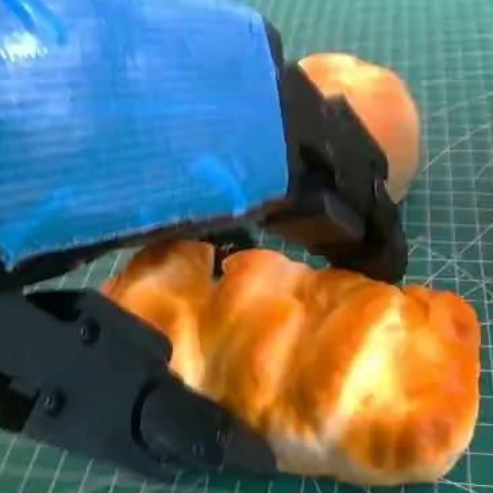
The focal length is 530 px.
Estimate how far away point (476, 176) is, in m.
0.225
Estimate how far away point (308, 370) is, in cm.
12.0
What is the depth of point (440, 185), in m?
0.223
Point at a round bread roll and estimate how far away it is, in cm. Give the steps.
Position in the image: (377, 93)
Opposite edges: (337, 53), (418, 169)
Size in the image = √((418 − 337)² + (169 − 53)²) = 141 px
Real size ≈ 5.4 cm
Distance from the camera = focal length × real size / size in the image = 530 × 5.4 / 141 = 20.3 cm
